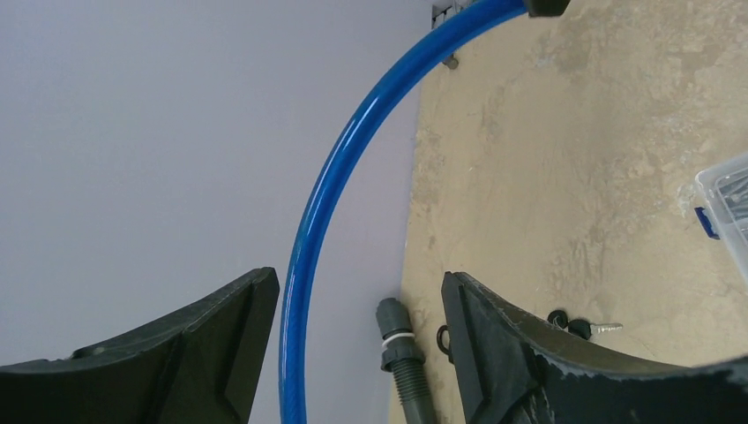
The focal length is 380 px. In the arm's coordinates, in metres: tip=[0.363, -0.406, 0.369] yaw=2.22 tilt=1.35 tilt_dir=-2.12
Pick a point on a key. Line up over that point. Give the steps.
Key: at (587, 327)
Where the gripper would land: (715, 308)
Gap right in the picture ≈ -0.111 m
Gap up in the picture ≈ -0.014 m
Picture right, in the arm's axes = (cos(yaw), sin(yaw)) = (cos(2.22), sin(2.22)) = (-0.605, 0.797)
Picture up, in the arm's axes = (-sin(yaw), cos(yaw)) = (-0.797, -0.605)
Move = gap right * picture right + gap up * picture up = -0.111 * (-0.605, 0.797) + (-0.014) * (-0.797, -0.605) = (0.078, -0.080) m
Target = tip + move = (0.363, -0.406) + (0.078, -0.080) = (0.441, -0.486) m
Distance to move = sqrt(0.078^2 + (-0.080)^2) = 0.112 m
Already lined up (within 0.02 m)? 0.112 >= 0.02, so no
